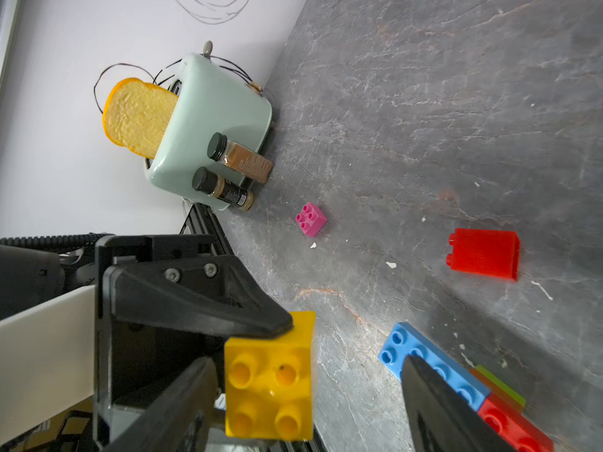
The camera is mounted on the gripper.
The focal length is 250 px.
- Trimming the picture strip by strip from its bottom, does the small pink brick seen at (311, 220) survive longer than the blue brick seen at (406, 342)?
1. no 2. yes
- 2
- Suppose a coordinate system puts the blue brick seen at (406, 342) at a lower x than the yellow brick seen at (268, 366). Toward which image side, left or right, does x increase?
1. right 2. left
- 2
- If the robot clears objects from left to right in the image, which does it pick first, the blue brick seen at (406, 342) or the small pink brick seen at (311, 220)?
1. the small pink brick 2. the blue brick
- 1
